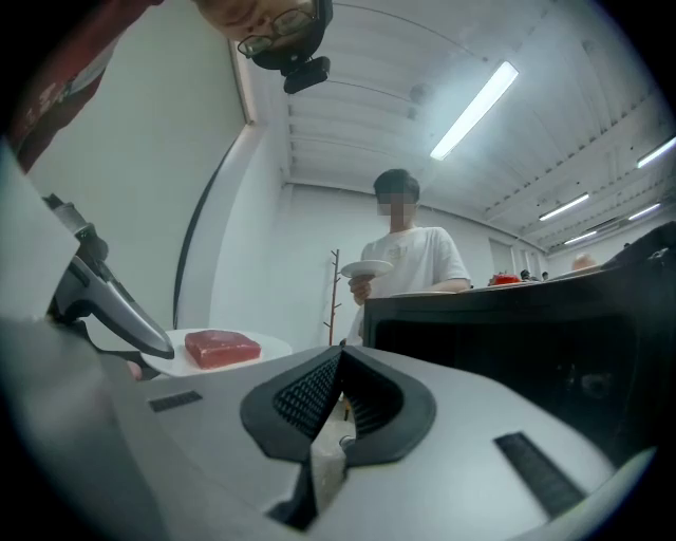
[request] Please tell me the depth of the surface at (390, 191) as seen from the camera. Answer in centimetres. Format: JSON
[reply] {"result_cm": 58.6}
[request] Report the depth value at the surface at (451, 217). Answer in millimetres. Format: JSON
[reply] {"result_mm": 2531}
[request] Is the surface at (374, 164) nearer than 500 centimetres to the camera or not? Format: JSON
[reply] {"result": true}
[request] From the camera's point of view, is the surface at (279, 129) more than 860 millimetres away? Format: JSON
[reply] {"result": true}
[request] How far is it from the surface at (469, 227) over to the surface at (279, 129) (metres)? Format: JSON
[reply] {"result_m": 3.418}
